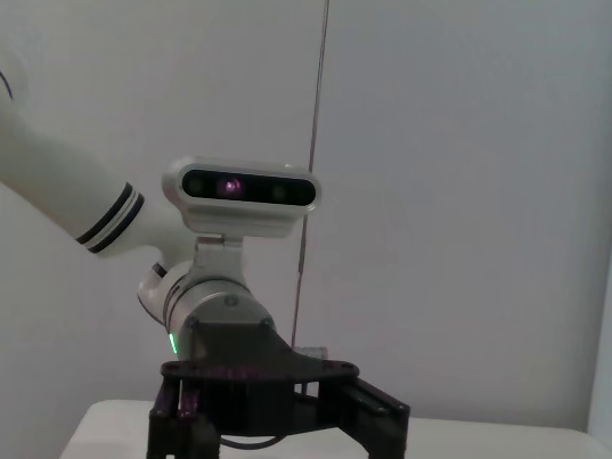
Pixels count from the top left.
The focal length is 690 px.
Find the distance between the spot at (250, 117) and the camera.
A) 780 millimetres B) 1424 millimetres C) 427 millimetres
A

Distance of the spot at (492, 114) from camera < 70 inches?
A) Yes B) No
A

